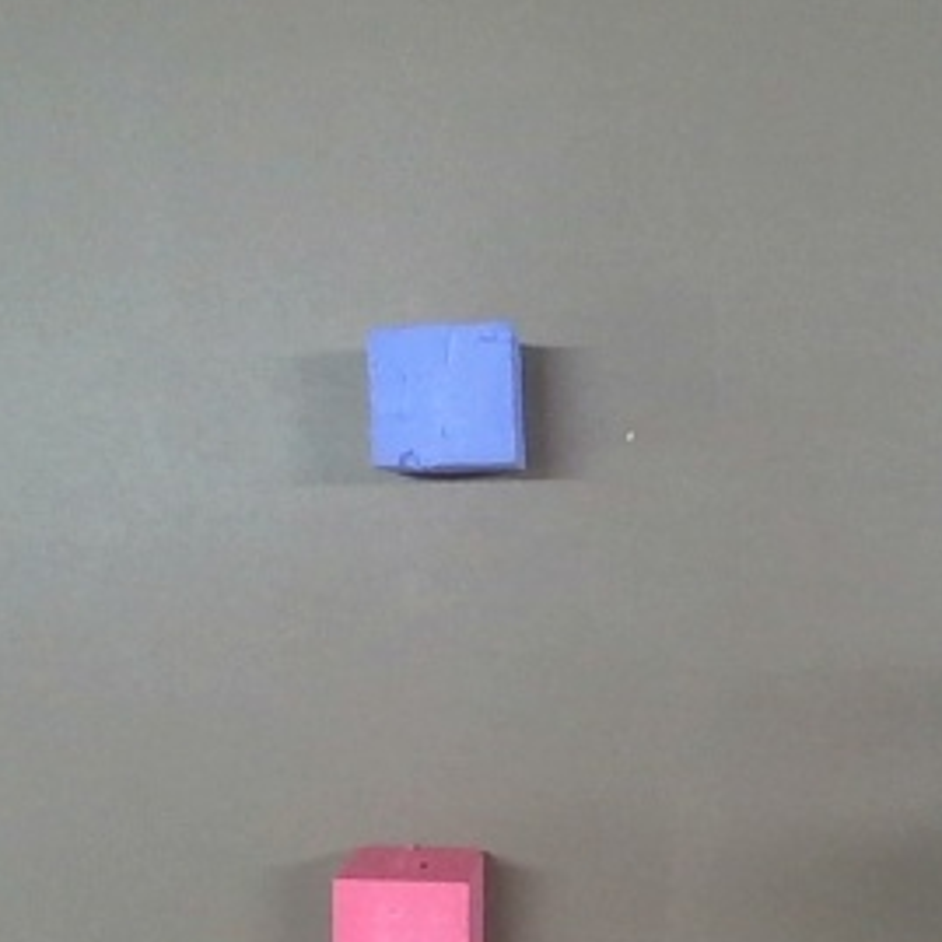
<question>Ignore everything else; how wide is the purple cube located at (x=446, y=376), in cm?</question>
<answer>~6.2 cm</answer>
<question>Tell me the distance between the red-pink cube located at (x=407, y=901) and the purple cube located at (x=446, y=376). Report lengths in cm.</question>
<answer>~22.6 cm</answer>
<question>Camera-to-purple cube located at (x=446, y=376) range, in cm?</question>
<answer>~56.9 cm</answer>
